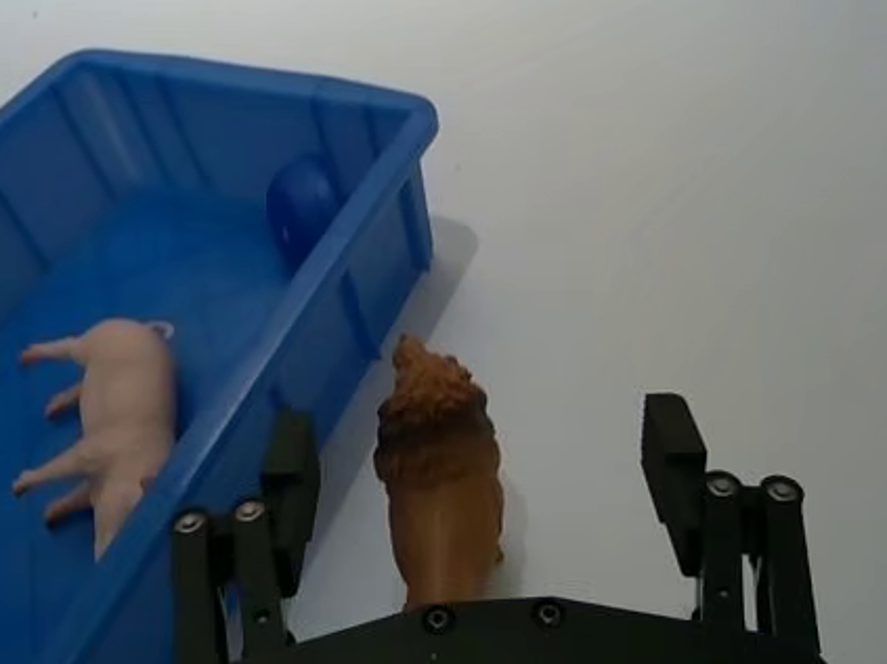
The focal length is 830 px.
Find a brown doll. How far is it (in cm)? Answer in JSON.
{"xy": [435, 466], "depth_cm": 21.1}
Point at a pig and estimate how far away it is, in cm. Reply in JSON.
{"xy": [110, 409], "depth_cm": 26.8}
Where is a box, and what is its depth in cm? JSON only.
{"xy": [252, 78], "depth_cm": 32.9}
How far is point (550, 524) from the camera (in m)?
0.259
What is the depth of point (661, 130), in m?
0.390
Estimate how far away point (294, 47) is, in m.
0.480
